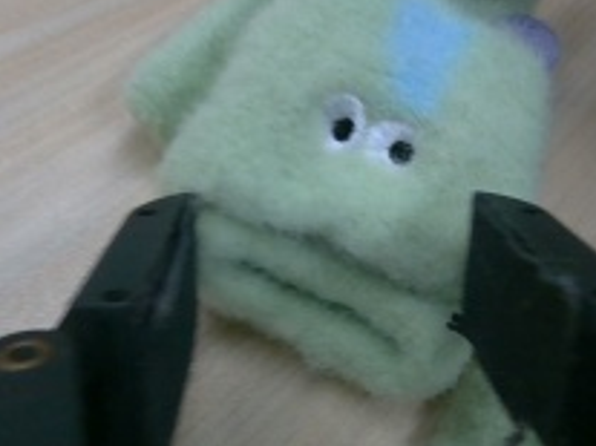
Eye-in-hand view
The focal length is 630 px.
Compute the depth of pixel (467, 315) in camera coordinates.
Options: 0.097 m | 0.033 m | 0.056 m | 0.019 m
0.097 m
How far apart are pixel (421, 312) and the green plush toy at (352, 159) in real space, point to point?
Options: 0.274 m | 0.130 m | 0.061 m | 0.029 m
0.029 m
please estimate depth for pixel (393, 188)
Options: 0.111 m | 0.160 m
0.111 m
I'd like the distance from the camera to the green plush toy at (352, 159).
Options: 0.112 m | 0.059 m
0.112 m
Pixel (82, 24) is how far from pixel (10, 90)?
Options: 0.013 m | 0.024 m
0.024 m
